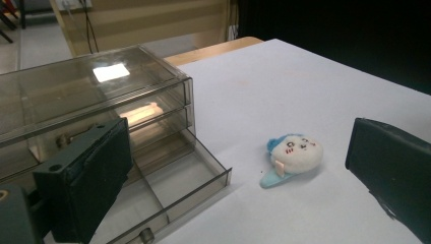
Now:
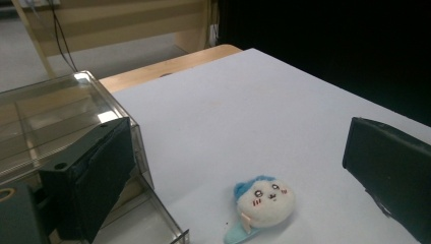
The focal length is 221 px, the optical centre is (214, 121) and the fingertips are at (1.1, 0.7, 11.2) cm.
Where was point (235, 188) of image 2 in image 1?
[268, 143]
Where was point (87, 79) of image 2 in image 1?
[143, 49]
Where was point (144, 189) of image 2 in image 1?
[189, 143]
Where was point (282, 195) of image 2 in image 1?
[311, 146]
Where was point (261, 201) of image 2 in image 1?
[293, 150]
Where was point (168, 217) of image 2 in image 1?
[213, 161]
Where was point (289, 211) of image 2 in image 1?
[318, 161]
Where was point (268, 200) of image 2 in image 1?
[300, 149]
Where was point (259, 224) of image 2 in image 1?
[292, 168]
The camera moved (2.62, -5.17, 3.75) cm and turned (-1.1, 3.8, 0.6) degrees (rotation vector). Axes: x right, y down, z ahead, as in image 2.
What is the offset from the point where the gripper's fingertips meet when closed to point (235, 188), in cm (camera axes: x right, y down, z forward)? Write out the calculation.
In image 1: (268, 143)
Lens distortion: small
Without the rotation = (268, 143) rotated by (1.1, -3.8, -0.6) degrees = (253, 138)
Disparity in y = 138 - 188 = -50 px
Pixels from centre = 138 - 121 = 17 px
Depth = (focal length * move down - pixels from centre * move ahead) / disparity = (221 * (-5.17) - 17 * 3.75) / (-50) = (-1142.57 - 63.75) / (-50) = -1206.32 / (-50) = 24.1 cm
Right of the camera = (x - centre x) * depth / focal length = (235 - 214) * 24.1 / 221 = 2.3 cm
Down from the camera = (y - centre y) * depth / focal length = (188 - 121) * 24.1 / 221 = 7.3 cm
Offset = (right, down, depth) - fingertips = (2.3, 7.3, 24.1) - (1.1, 0.7, 11.2) = (1.2, 6.6, 12.9) cm
Would the fingertips close on that exact spot? no
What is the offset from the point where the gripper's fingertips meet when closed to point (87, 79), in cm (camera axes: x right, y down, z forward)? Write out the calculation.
In image 1: (143, 49)
Lens distortion: small
Without the rotation = (143, 49) rotated by (1.1, -3.8, -0.6) degrees = (125, 43)
Disparity in x = 125 - 87 = 38 px
Pixels from centre = 125 - 214 = -89 px
Depth = (focal length * move right - pixels from centre * move ahead) / disparity = (221 * 2.62 - (-89) * 3.75) / 38 = (579.02 - (-333.75)) / 38 = 912.77 / 38 = 24.0 cm
Right of the camera = (x - centre x) * depth / focal length = (87 - 214) * 24.0 / 221 = -13.8 cm
Down from the camera = (y - centre y) * depth / focal length = (79 - 121) * 24.0 / 221 = -4.6 cm
Offset = (right, down, depth) - fingertips = (-13.8, -4.6, 24.0) - (1.1, 0.7, 11.2) = (-14.9, -5.3, 12.8) cm
Would the fingertips close on that exact spot? no
